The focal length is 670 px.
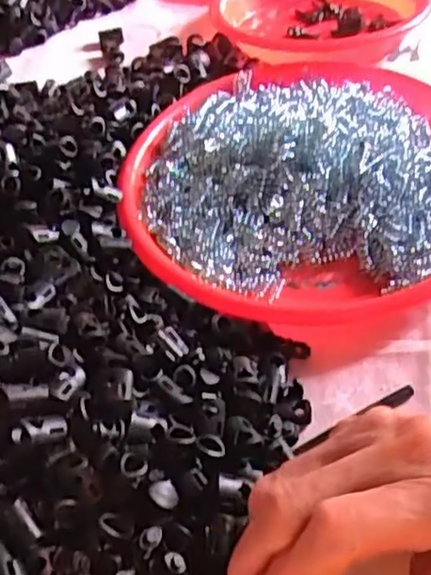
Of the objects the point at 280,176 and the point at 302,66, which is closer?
the point at 280,176

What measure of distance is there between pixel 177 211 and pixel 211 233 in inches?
1.04

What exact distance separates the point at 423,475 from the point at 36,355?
171 millimetres

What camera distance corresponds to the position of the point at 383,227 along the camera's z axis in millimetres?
389

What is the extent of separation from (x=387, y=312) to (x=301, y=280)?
0.06 m

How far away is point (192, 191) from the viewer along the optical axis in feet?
1.35

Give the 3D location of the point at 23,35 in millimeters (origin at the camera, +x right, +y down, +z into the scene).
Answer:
(-148, -196, 587)

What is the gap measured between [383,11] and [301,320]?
33.2 centimetres

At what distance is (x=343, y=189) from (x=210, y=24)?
0.716ft

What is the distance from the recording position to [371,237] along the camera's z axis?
1.278 feet

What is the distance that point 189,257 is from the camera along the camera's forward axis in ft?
1.27

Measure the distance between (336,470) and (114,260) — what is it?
215mm

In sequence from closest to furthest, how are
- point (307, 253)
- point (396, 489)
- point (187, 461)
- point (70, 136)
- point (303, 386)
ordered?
1. point (396, 489)
2. point (187, 461)
3. point (303, 386)
4. point (307, 253)
5. point (70, 136)

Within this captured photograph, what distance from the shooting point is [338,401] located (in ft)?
1.08

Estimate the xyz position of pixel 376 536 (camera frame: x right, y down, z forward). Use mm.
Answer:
(48, 74, 188)

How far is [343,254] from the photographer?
15.37 inches

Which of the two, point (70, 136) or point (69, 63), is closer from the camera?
point (70, 136)

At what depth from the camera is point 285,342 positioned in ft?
1.15

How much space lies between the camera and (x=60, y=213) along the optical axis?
0.40m

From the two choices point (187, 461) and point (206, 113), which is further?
point (206, 113)

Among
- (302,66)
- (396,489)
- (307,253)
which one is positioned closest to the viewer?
(396,489)

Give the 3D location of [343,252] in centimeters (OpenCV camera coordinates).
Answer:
(7.5, -1.9, 39.0)

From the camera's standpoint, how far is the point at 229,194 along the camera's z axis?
0.40m
